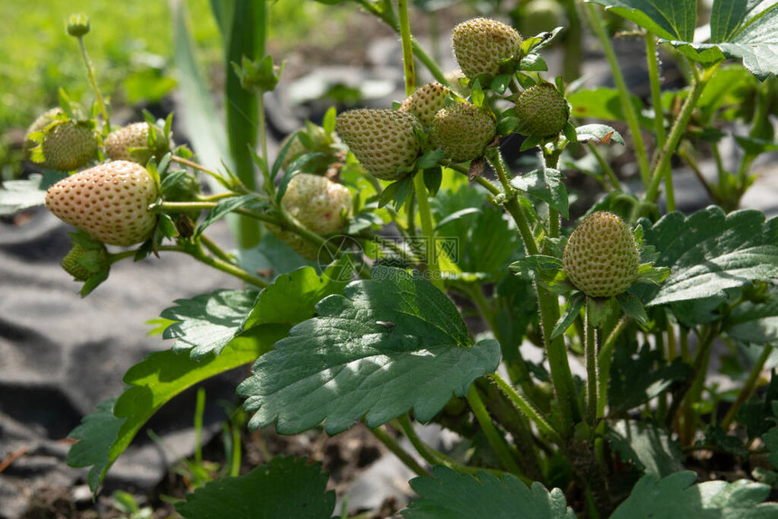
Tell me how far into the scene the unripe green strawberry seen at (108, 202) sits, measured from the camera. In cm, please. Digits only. 32.1
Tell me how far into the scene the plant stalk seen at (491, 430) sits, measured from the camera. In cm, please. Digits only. 34.4
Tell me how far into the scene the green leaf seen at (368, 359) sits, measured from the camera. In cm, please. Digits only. 30.3
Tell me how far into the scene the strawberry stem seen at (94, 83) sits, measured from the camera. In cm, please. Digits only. 35.8
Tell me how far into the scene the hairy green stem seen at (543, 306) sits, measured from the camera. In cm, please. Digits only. 32.1
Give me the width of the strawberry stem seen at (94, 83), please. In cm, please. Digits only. 0.2
